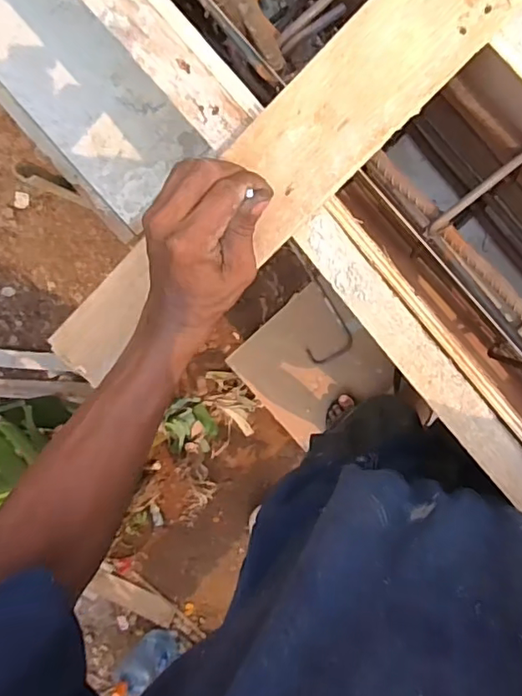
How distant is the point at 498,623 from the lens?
29.0 cm

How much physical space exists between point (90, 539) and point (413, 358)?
251 mm

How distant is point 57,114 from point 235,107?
3.805 ft

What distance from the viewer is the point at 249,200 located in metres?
0.334

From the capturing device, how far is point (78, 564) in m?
0.370

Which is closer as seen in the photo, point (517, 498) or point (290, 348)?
point (517, 498)

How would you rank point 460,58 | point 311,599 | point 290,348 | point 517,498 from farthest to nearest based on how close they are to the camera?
point 290,348, point 517,498, point 460,58, point 311,599

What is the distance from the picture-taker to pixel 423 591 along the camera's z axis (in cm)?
31.7

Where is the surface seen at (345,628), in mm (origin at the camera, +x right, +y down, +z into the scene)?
(44, 137, 271)

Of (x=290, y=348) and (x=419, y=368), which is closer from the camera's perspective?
(x=419, y=368)

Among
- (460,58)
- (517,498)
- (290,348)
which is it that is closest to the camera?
(460,58)

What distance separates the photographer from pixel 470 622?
0.964 feet

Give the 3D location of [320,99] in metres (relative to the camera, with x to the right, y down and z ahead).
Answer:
(0.044, -0.176, 0.372)

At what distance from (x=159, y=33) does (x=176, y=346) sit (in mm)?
235

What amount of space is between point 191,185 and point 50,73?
1.267 meters

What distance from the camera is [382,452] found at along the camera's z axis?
0.553 metres

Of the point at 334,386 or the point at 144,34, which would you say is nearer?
the point at 144,34

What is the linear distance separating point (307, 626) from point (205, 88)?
1.185ft

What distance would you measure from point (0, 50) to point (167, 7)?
1.213 meters

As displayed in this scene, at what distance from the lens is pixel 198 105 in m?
0.409

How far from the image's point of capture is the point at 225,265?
13.97 inches

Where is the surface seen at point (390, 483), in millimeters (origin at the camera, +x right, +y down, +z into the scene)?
(104, 105, 419)

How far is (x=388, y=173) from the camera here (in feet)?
1.394
